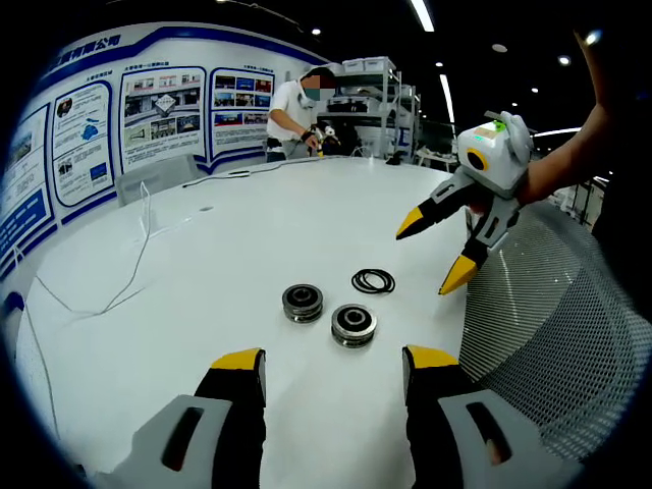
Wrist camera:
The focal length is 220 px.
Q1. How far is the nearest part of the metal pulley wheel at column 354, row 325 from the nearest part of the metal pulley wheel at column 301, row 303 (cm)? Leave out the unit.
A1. 1.9

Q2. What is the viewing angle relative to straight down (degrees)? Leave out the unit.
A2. 61

